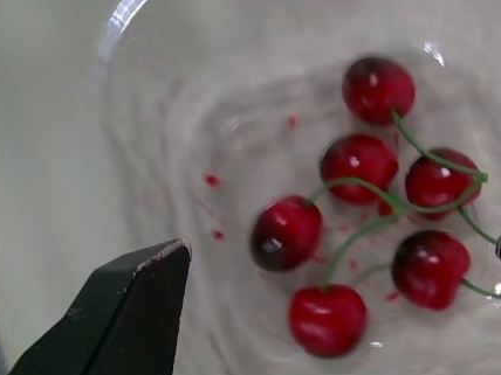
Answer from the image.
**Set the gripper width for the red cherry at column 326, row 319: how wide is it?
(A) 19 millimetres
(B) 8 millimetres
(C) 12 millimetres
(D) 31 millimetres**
D

